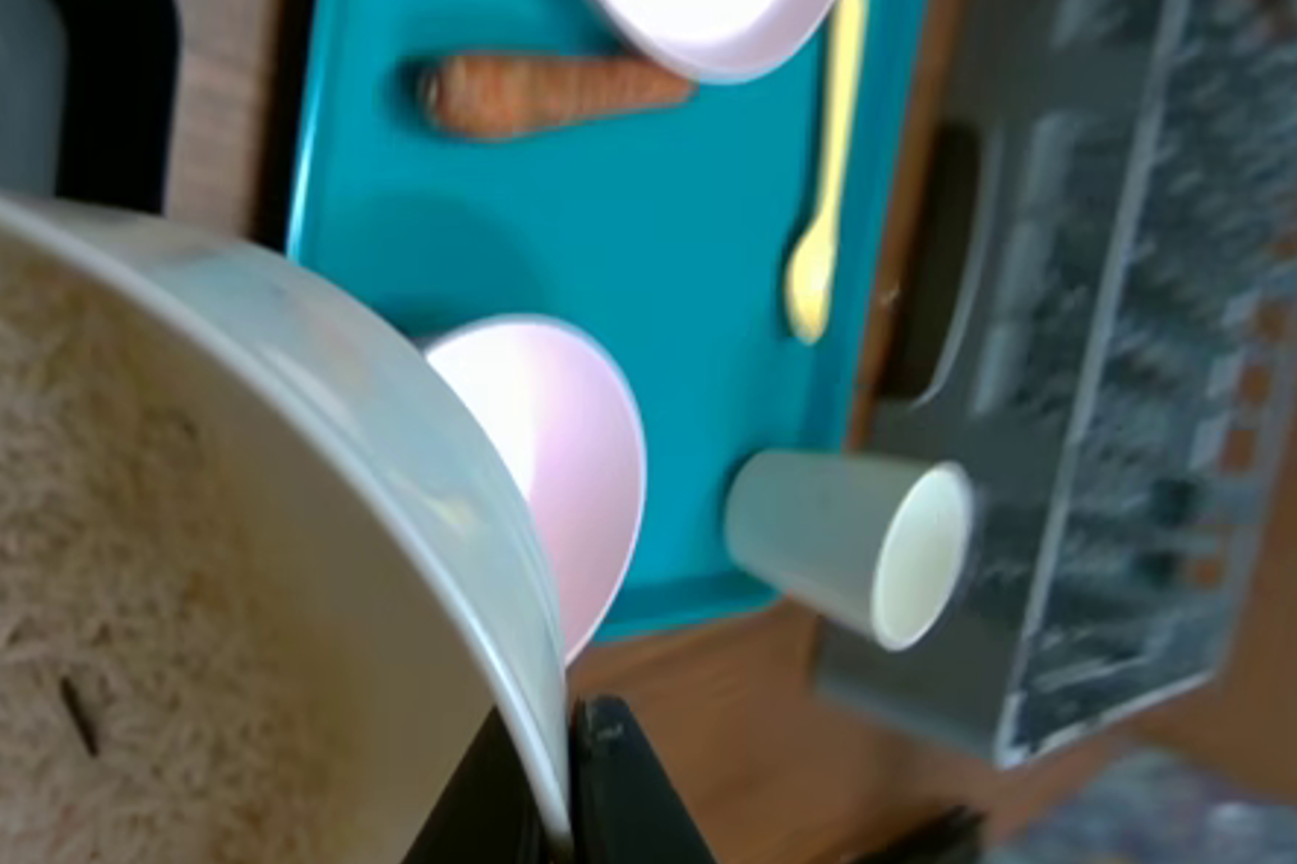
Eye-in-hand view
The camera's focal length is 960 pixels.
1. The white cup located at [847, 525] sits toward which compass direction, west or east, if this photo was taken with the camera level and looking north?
east
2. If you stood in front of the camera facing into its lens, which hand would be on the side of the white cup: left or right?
left
